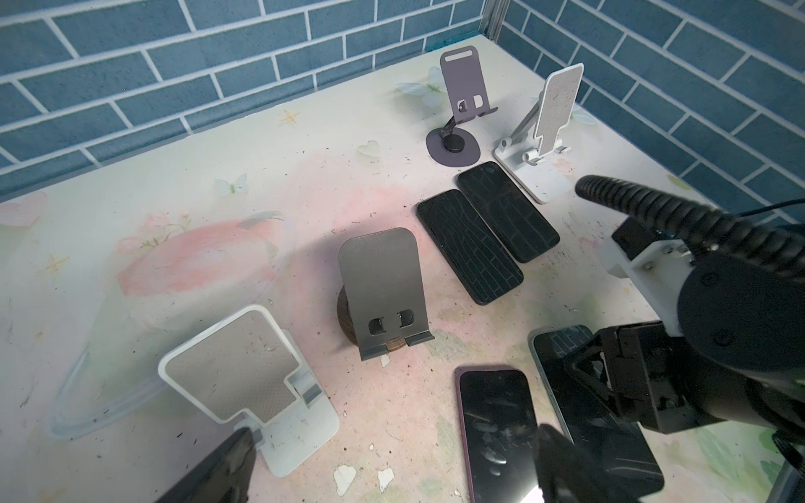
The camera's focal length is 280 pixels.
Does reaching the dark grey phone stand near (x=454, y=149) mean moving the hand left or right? From the hand's current position, the dark grey phone stand near (x=454, y=149) is to the right.
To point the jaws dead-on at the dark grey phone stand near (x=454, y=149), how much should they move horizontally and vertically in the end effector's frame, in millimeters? To line the gripper up with the dark grey phone stand near (x=454, y=149) in its own frame, it should move 91 millimeters to the right and 47 millimeters up.
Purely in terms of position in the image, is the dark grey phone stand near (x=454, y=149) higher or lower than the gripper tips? In the image, the dark grey phone stand near (x=454, y=149) appears higher than the gripper tips.
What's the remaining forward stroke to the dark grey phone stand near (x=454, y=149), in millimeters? The dark grey phone stand near (x=454, y=149) lies ahead of the gripper tips, along the gripper axis, by 388 millimeters.
